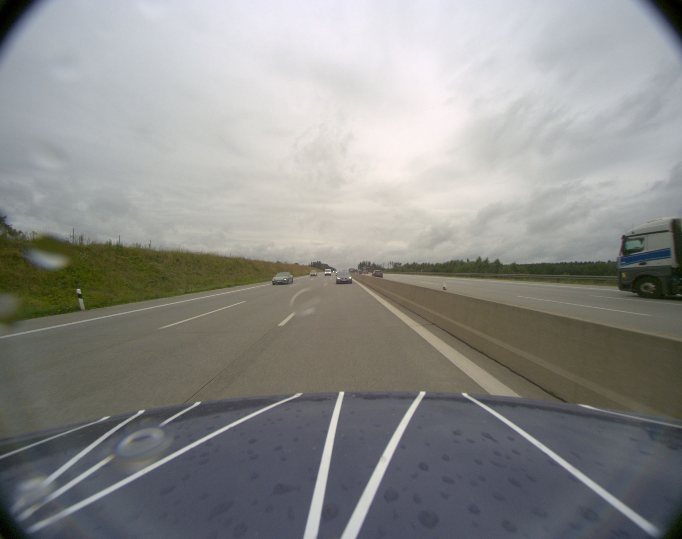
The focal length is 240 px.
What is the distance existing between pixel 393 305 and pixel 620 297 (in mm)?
13005

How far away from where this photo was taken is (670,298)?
11840 mm

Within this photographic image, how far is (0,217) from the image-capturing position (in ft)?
88.9

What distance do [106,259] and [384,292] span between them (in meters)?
22.9

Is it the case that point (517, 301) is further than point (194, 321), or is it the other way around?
point (517, 301)

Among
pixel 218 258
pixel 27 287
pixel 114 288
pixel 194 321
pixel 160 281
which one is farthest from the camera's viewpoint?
pixel 218 258

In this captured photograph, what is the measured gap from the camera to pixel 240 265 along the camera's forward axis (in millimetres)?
46029

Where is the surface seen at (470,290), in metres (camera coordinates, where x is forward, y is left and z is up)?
(18.45, -9.83, -1.45)

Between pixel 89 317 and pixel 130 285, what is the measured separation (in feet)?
37.2

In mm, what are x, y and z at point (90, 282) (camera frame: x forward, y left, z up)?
(16887, 17749, -715)

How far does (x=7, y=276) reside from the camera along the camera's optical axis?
1313 centimetres

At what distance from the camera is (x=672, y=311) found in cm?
897

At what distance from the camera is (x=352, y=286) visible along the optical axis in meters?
22.9

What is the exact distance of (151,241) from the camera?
27056 mm

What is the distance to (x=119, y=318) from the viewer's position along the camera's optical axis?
9.71 meters

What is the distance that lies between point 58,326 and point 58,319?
7.36 feet

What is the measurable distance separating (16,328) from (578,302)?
76.3 ft

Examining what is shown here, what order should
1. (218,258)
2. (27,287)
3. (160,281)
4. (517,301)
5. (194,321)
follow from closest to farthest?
(194,321), (517,301), (27,287), (160,281), (218,258)

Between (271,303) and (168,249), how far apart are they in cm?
2457

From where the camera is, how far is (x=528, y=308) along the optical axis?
1040 cm

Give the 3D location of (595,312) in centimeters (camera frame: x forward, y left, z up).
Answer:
(911, -963, -155)

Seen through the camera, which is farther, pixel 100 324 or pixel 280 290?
pixel 280 290

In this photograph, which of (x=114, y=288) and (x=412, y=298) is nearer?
(x=412, y=298)
